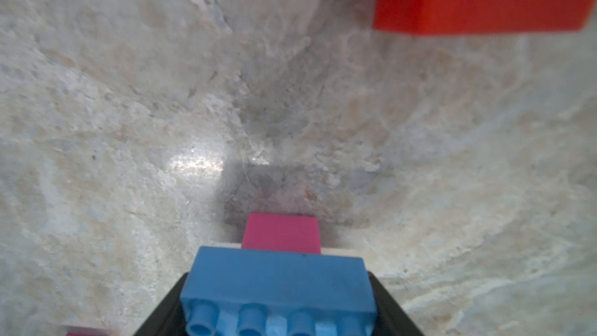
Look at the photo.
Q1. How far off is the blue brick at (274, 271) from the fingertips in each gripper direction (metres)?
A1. left by 0.003 m, then up by 0.021 m, then back by 0.010 m

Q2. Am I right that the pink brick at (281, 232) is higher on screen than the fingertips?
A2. yes

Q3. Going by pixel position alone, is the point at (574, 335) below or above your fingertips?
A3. below

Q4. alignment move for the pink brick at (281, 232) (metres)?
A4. left by 0.001 m, then up by 0.013 m

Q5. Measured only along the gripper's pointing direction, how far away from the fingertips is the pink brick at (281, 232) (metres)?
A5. 0.013 m

